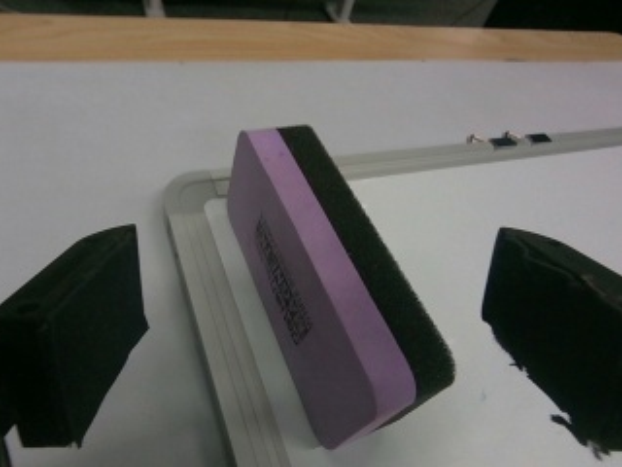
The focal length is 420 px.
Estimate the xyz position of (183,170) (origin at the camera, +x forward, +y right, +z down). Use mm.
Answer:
(215, -66, -33)

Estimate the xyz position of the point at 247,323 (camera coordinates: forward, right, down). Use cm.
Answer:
(16.3, -2.5, 3.5)

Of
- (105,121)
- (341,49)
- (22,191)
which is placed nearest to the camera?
(22,191)

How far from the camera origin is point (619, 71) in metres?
0.44

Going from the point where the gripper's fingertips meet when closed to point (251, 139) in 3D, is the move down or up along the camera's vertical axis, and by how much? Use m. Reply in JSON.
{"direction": "up", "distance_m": 0.042}

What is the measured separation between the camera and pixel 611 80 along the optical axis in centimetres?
42.0

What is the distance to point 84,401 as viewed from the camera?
0.224ft

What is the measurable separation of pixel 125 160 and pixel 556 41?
1.680 feet

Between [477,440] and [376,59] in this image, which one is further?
[376,59]

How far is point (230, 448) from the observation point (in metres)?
0.13

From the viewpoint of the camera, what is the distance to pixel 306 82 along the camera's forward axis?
0.960 feet

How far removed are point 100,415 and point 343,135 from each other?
0.20 m

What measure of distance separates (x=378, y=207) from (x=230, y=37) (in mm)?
215

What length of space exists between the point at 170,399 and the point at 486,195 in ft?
0.65

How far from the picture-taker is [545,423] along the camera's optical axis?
0.17 meters

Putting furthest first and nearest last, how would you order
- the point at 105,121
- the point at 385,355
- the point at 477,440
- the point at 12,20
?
the point at 12,20 > the point at 105,121 > the point at 477,440 > the point at 385,355

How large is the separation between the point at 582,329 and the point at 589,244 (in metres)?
0.20

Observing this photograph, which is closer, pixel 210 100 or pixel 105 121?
pixel 105 121

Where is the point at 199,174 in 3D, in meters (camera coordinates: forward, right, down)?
(0.199, -0.054, -0.029)

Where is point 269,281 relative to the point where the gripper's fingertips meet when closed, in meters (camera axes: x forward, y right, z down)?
(0.044, -0.015, 0.010)

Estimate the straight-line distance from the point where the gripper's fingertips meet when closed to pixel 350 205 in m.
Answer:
0.04

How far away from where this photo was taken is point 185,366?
0.15m

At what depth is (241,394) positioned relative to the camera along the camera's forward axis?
14.4cm

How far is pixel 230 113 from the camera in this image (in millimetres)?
252

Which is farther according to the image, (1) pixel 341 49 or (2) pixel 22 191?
(1) pixel 341 49

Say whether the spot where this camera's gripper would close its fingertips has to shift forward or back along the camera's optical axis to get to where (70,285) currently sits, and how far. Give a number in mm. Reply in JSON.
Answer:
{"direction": "back", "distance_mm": 47}

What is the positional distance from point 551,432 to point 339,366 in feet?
0.34
